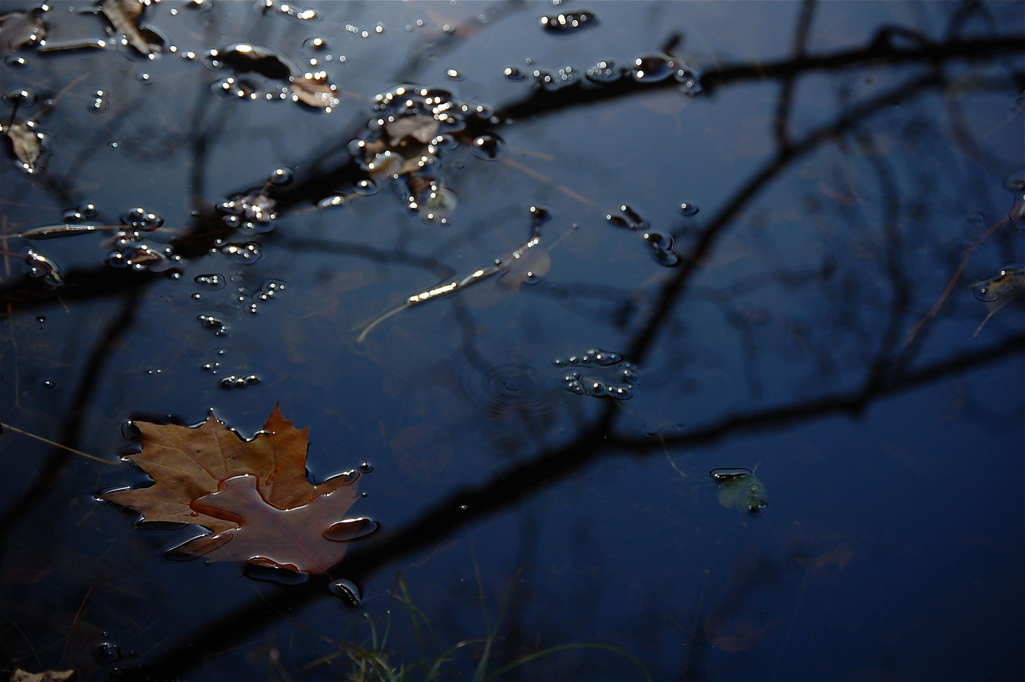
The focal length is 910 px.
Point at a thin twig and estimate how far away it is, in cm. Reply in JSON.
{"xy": [953, 279], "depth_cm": 53.0}
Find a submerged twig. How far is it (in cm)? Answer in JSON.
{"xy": [462, 281], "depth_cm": 50.9}
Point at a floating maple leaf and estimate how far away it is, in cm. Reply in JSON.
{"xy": [244, 494], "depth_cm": 42.8}
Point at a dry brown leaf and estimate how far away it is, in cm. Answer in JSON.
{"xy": [219, 463], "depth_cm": 44.0}
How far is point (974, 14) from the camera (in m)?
0.672
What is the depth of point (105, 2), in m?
0.618
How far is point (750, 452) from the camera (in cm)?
47.0
